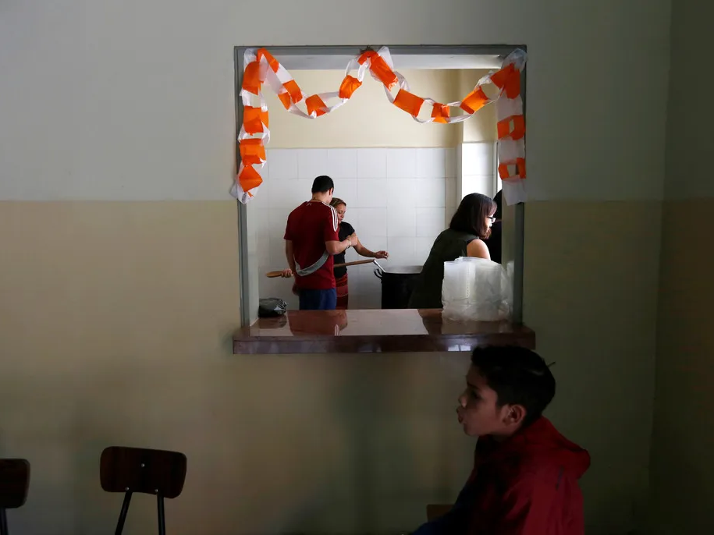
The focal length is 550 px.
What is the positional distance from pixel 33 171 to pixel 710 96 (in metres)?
2.15

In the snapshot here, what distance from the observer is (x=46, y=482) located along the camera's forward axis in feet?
6.49

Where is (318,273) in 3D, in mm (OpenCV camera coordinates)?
(-210, 32, 3020)

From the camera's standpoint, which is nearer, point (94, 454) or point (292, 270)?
point (94, 454)

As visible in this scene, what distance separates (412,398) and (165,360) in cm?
88

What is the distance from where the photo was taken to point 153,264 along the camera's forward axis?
1.89 metres

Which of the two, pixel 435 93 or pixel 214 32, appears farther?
pixel 435 93

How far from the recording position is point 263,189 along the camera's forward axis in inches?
165

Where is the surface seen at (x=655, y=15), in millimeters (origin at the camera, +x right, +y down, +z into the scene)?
(984, -831, 1801)

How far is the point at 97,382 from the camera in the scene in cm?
194

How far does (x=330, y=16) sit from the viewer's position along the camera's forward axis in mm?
1816

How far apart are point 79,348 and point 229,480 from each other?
0.71m

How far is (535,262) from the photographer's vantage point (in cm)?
189

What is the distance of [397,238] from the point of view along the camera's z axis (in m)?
4.25

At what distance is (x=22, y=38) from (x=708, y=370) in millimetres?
2392

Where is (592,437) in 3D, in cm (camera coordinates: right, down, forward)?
(84, 61, 195)

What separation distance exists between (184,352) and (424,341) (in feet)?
2.74

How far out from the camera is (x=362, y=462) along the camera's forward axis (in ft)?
6.52

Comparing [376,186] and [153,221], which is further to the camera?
[376,186]

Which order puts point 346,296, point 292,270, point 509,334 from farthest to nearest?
point 346,296 → point 292,270 → point 509,334

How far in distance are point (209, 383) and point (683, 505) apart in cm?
161

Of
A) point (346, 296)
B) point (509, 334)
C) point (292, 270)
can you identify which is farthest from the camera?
point (346, 296)

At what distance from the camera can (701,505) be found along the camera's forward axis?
5.40ft
